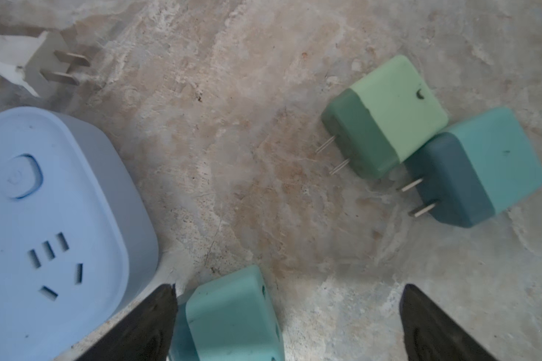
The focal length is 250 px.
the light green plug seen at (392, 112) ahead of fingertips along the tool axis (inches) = 2
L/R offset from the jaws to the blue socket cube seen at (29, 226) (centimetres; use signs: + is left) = +10
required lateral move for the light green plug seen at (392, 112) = right
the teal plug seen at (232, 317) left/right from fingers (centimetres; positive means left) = +2
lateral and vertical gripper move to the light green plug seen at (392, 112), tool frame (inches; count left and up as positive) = -2, +2
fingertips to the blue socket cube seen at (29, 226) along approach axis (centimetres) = 2
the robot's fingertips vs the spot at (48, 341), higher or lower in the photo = higher
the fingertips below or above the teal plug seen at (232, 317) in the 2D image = above
